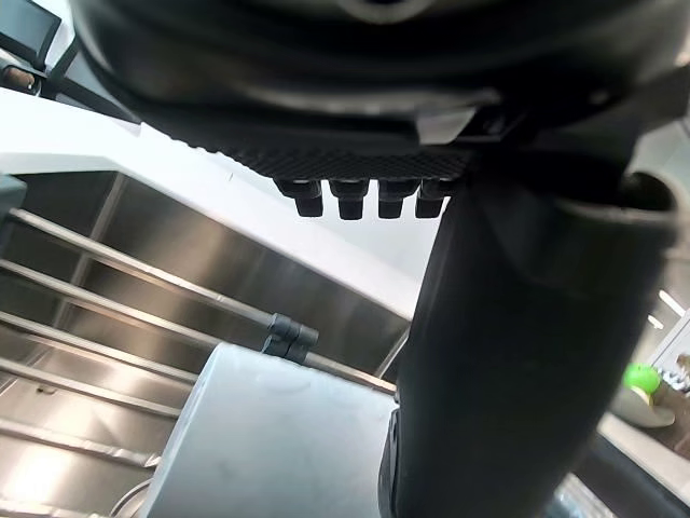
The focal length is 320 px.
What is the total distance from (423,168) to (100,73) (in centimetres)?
5.3

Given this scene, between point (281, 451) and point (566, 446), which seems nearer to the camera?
point (566, 446)

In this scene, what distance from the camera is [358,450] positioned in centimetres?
10.1

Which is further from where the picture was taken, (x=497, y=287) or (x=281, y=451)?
(x=281, y=451)

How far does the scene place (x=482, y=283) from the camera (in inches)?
2.00

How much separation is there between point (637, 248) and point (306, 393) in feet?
0.311

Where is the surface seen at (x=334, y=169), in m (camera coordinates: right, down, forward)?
(-0.005, -0.023, 0.069)

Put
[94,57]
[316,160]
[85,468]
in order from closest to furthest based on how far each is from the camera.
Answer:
[94,57]
[316,160]
[85,468]

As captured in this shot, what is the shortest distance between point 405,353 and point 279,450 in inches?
2.03

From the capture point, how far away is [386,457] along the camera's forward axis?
100 millimetres

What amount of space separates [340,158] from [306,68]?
0.021 metres

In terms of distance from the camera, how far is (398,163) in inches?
2.47

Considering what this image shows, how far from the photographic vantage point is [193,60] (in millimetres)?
41

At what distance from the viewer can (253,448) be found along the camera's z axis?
9.2cm

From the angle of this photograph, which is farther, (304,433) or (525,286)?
(304,433)

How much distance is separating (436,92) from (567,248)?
1.06 inches

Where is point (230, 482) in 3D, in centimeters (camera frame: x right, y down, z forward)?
(-3.5, 5.7, 8.8)

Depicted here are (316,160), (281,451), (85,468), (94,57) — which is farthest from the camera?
(85,468)

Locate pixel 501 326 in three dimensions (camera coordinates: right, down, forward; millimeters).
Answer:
(22, 8, 50)

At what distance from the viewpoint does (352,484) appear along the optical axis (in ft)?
0.312

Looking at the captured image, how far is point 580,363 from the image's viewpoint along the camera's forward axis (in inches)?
1.84

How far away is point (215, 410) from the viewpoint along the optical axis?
95 mm
